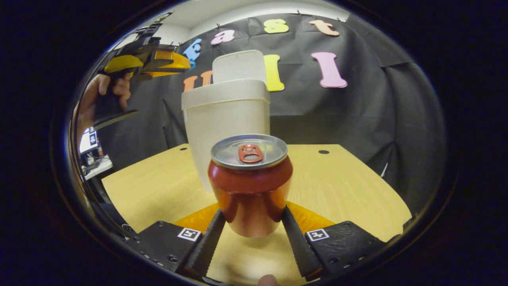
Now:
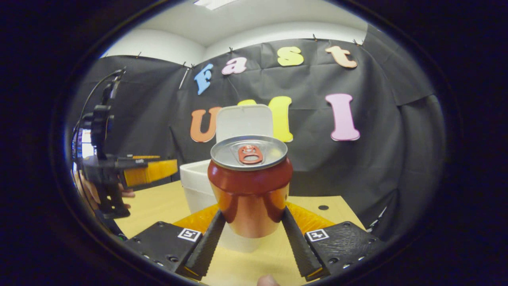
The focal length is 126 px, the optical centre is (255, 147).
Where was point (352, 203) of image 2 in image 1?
[352, 150]
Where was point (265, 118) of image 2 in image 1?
[259, 62]
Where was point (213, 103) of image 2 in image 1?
[204, 69]
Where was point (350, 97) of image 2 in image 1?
[334, 55]
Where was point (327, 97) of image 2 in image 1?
[313, 54]
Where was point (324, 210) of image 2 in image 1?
[325, 154]
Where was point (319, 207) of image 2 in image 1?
[319, 151]
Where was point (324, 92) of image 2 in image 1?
[310, 51]
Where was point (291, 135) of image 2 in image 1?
[282, 84]
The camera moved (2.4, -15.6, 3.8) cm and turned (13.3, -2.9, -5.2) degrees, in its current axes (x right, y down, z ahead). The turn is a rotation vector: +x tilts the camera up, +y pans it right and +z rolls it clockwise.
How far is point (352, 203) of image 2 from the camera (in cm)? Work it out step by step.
Same point in image 1: (352, 150)
Lens distortion: too large to triangulate
Estimated depth ≈ 51.8 cm
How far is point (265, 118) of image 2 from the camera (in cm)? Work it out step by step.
Same point in image 1: (259, 62)
Lens distortion: too large to triangulate
Estimated depth ≈ 36.0 cm
